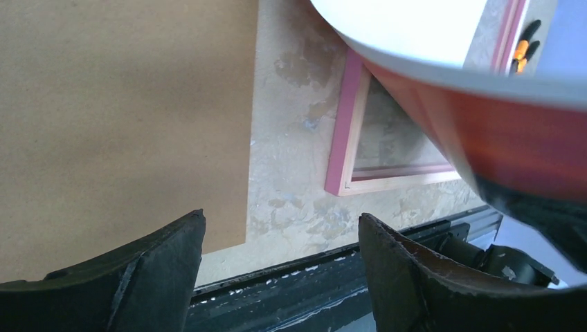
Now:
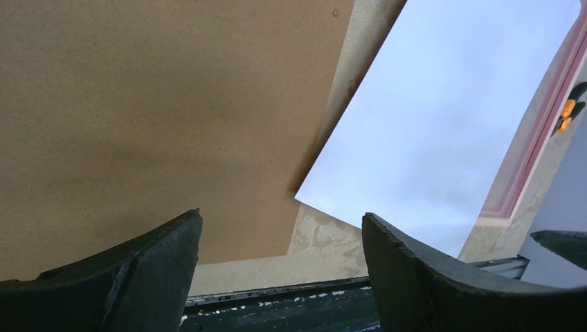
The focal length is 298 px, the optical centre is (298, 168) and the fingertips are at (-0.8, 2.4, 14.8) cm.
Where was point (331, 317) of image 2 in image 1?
[309, 291]
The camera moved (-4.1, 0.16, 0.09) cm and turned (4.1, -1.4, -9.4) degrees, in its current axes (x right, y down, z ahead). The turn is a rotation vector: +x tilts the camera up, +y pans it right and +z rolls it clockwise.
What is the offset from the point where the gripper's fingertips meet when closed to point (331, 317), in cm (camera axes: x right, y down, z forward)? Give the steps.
Match in image 1: (309, 291)
Lens distortion: small
With the camera's turn undone = (309, 291) rotated by (-4.1, 1.4, 9.4) degrees = (294, 317)
Parallax in x = 294 - 331 = -37 px
Pixels from centre = 294 - 298 = -4 px
Depth = (focal length * move right - pixels from centre * move ahead) / parallax = (298 * (-4.1) - (-4) * 0.09) / (-37) = (-1221.8 - (-0.36)) / (-37) = -1221.44 / (-37) = 33.0 cm
Right of the camera = (x - centre x) * depth / focal length = (331 - 298) * 33.0 / 298 = 3.7 cm
Down from the camera = (y - centre y) * depth / focal length = (317 - 168) * 33.0 / 298 = 16.5 cm
From the fingertips = (right, down, depth) - fingertips = (3.7, 16.5, 33.0) - (-0.8, 2.4, 14.8) = (4.5, 14.1, 18.2) cm
Would closing now pinch that exact spot? no
